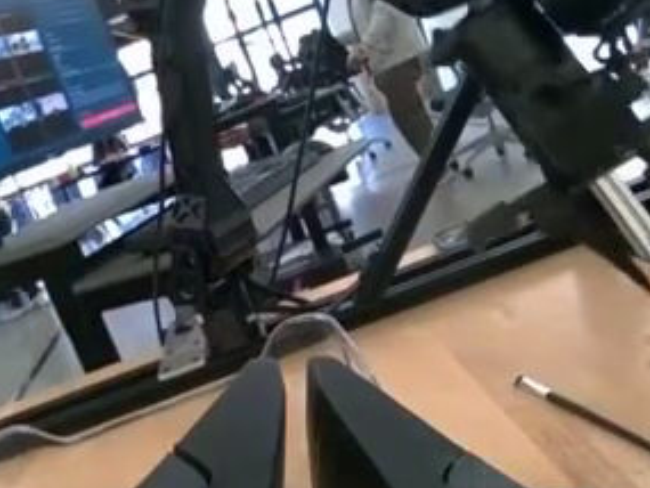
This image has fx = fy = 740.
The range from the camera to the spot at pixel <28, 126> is 54.8 in.
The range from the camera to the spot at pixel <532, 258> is 30.3 in.
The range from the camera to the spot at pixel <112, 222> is 53.4 in.
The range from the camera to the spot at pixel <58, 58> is 58.9 in.
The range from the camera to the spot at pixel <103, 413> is 29.1 in.
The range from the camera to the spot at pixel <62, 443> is 28.0 in.
